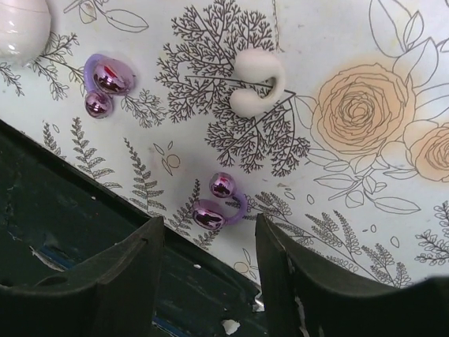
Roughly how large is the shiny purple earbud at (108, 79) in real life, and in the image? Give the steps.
Real size: about 2.6 cm
Endpoints: (108, 58), (108, 114)
Size in pixels = 114 - 58 = 56 px
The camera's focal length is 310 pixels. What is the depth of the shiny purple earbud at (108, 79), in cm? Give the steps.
Distance from the camera = focal length * real size / size in pixels = 310 * 2.6 / 56 = 14.4 cm
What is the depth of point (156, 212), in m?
0.177
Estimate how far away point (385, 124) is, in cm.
13.2
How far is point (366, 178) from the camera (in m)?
0.144
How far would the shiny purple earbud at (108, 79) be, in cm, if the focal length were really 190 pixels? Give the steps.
Distance from the camera = focal length * real size / size in pixels = 190 * 2.6 / 56 = 8.8 cm
